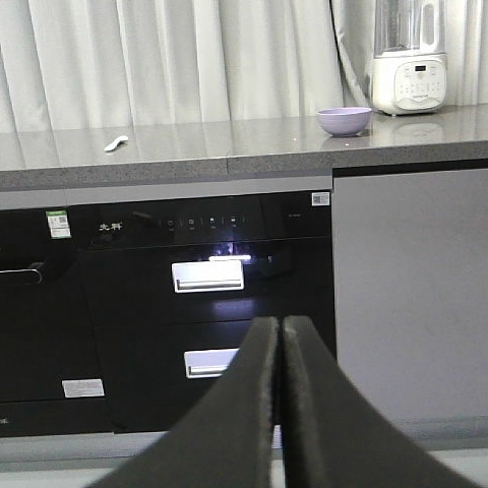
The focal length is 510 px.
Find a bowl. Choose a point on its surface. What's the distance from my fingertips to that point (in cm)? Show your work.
Where the fingertips would meet: pixel (283, 354), depth ≈ 12.0 cm
Bowl: pixel (345, 121), depth ≈ 118.2 cm
Forward = object depth − fingertip depth = 118.2 − 12.0 = 106.2 cm
Right of the fingertips ≈ 14.5 cm
Down from the fingertips ≈ -27.7 cm
Straight-line distance = √(forward² + right² + down²) = √(106.2² + 14.5² + (-27.7)²) = 110.7 cm
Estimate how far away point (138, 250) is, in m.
1.176
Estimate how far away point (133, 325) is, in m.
1.243
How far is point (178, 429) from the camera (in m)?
0.072
